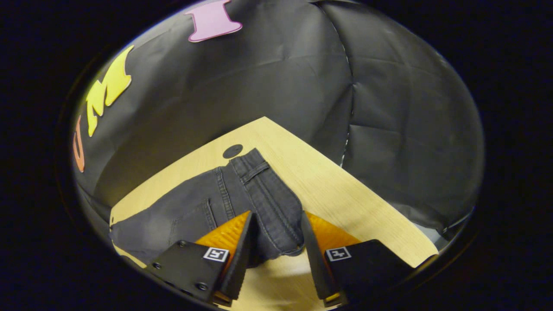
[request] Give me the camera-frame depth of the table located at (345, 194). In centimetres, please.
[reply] The table located at (345, 194) sits 16.1 centimetres from the camera.
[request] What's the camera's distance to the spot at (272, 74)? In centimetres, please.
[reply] From the viewpoint of this photo, the spot at (272, 74) is 38.5 centimetres away.
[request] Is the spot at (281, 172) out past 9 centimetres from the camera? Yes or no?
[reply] Yes.
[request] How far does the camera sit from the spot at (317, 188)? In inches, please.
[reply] In camera coordinates, the spot at (317, 188) has a depth of 7.2 inches.
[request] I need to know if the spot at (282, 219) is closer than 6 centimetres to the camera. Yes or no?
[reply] No.
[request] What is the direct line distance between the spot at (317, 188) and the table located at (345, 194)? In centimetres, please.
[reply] The real-world distance between the spot at (317, 188) and the table located at (345, 194) is approximately 4.1 centimetres.
